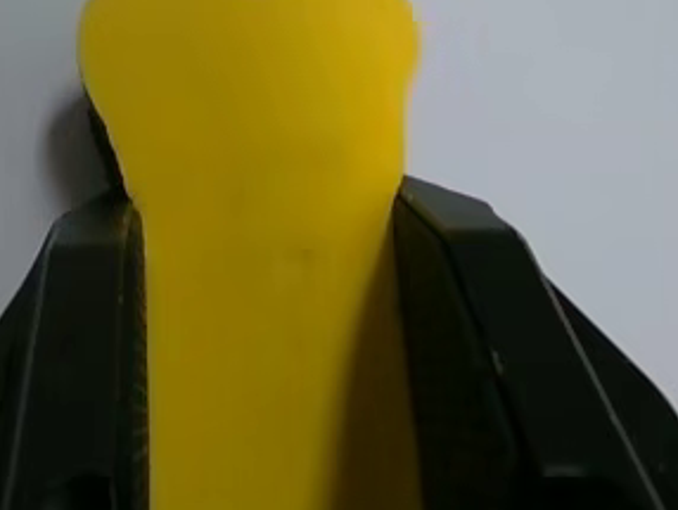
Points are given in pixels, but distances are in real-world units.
From the spot at (x=247, y=266) to the spot at (x=382, y=333) it is 0.015 m.
The camera sees the eraser at pixel (x=257, y=255) at a depth of 0.095 m.
The distance from the camera to the spot at (x=425, y=364) is 0.089 m.
The camera's distance to the spot at (x=164, y=250) comes out to 0.092 m.
The camera sees the spot at (x=247, y=266) at a depth of 0.094 m.
The spot at (x=425, y=364) and the eraser at pixel (x=257, y=255) sit about 0.019 m from each other.
